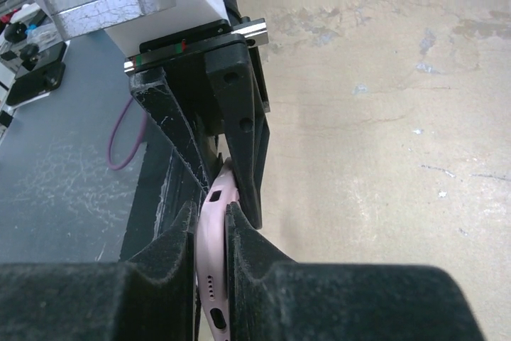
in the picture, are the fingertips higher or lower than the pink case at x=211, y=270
higher
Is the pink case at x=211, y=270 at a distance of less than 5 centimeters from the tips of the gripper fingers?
yes
